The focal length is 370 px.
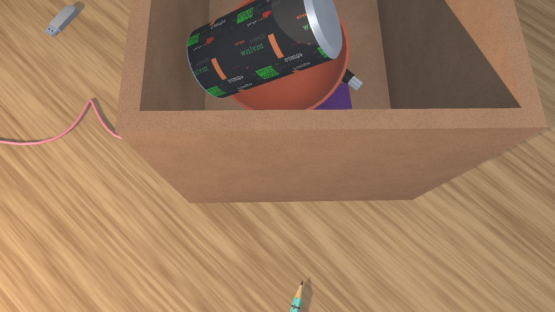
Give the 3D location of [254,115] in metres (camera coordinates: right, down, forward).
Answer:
(-0.014, -0.024, 0.222)

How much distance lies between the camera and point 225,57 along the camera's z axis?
0.985ft

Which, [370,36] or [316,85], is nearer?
[316,85]

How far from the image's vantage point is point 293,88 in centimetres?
41.9

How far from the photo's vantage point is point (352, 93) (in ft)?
1.55

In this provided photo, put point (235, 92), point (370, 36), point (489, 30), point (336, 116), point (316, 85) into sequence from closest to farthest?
point (336, 116), point (489, 30), point (235, 92), point (316, 85), point (370, 36)

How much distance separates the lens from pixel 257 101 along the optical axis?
1.339 ft

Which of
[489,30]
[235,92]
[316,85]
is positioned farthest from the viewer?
[316,85]

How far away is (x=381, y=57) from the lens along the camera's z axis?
1.606 feet

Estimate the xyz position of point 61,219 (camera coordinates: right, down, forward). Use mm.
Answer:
(-244, 71, 415)

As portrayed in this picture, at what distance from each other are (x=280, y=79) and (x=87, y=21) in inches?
11.31

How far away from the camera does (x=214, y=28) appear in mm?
306

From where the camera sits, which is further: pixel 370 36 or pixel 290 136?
pixel 370 36

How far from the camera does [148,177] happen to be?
43.3 cm

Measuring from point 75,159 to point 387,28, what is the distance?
41.8 centimetres

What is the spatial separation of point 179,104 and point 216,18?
22.8cm

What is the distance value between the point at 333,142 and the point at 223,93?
0.439 ft

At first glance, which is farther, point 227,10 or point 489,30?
point 227,10

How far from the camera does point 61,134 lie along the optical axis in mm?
443

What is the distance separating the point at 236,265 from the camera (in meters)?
0.41

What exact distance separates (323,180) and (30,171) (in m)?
0.34

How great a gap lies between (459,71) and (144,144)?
0.25m

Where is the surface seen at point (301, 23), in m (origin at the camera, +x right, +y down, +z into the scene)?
(0.017, -0.096, 0.266)
